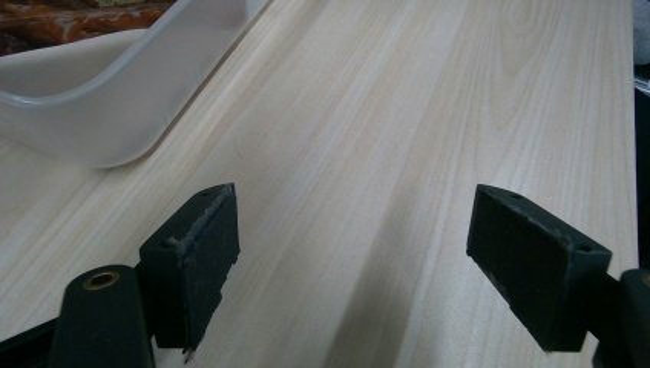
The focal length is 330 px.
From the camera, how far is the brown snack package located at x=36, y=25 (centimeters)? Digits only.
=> 15
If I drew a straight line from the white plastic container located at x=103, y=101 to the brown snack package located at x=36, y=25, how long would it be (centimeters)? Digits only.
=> 9
